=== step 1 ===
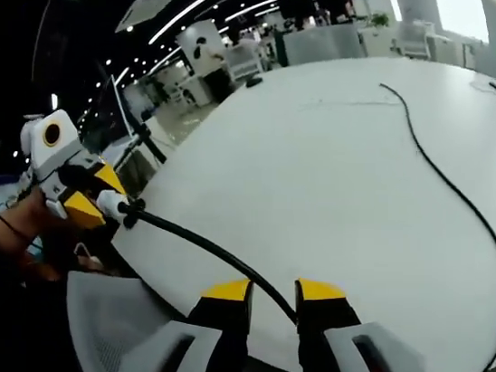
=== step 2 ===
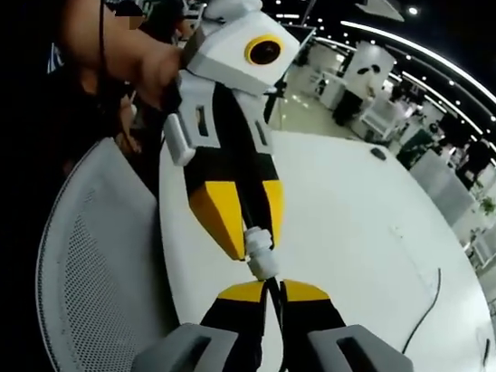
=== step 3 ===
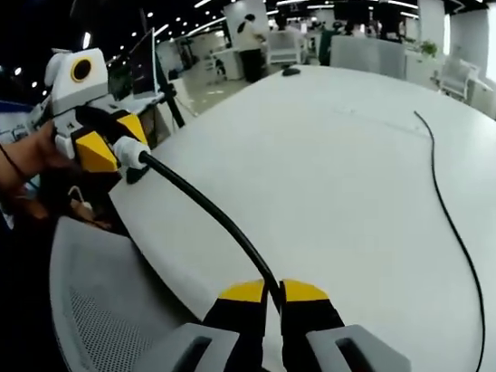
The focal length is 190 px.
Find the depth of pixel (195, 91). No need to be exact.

3.87 m

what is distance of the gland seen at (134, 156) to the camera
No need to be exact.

0.11 m

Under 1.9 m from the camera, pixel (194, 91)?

no

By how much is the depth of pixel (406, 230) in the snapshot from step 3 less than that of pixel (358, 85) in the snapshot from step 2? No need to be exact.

2.38 m

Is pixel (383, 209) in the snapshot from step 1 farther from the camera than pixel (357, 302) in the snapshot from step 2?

no

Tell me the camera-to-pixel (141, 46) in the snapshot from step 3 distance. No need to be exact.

0.47 m

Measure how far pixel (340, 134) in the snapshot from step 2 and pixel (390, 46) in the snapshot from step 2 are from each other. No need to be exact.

3.57 m

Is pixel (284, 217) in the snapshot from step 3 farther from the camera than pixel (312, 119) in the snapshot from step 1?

no

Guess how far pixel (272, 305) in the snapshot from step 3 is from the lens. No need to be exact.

0.20 m

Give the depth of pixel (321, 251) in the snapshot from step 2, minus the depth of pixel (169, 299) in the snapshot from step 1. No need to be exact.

0.08 m

